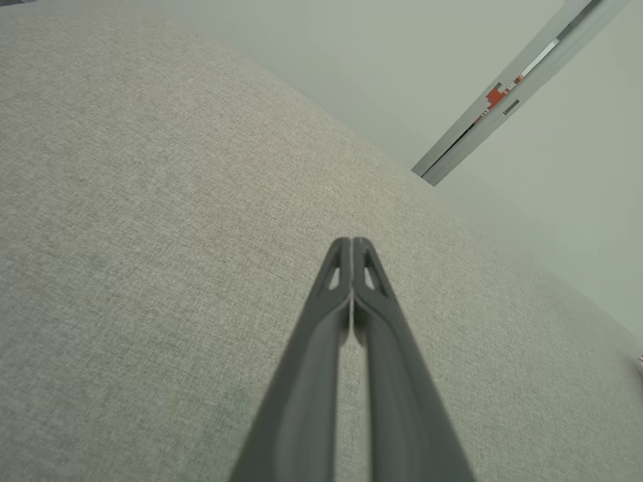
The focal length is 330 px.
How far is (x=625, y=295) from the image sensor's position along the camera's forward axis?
85.1 centimetres

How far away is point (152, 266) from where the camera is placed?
180 millimetres

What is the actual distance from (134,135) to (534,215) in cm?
84.0

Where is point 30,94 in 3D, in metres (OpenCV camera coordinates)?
(-0.184, -0.093, 0.205)

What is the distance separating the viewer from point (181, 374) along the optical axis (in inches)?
6.26

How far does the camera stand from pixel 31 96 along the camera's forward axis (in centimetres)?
20.5

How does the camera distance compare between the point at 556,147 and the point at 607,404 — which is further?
the point at 556,147

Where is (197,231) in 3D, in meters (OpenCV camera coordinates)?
(-0.076, -0.006, 0.205)

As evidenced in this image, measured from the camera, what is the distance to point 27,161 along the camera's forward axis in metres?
0.179

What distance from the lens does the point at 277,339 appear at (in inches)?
7.48

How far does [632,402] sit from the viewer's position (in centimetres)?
37.1

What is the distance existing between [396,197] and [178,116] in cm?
22.6

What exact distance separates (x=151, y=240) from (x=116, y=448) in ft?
0.329

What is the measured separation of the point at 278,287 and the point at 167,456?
100 millimetres

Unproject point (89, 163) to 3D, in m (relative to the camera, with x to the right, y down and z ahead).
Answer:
(-0.137, -0.046, 0.197)

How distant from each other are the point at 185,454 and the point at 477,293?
0.920 ft

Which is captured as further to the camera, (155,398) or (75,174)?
(75,174)

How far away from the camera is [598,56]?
534 mm

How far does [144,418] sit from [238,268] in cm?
8.8

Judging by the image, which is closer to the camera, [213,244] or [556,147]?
[213,244]

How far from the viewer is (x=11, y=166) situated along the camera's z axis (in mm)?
173

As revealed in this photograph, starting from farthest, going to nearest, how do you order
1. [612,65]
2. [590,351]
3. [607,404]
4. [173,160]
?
1. [612,65]
2. [590,351]
3. [607,404]
4. [173,160]

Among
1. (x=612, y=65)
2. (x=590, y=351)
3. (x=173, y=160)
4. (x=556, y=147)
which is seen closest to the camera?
(x=173, y=160)
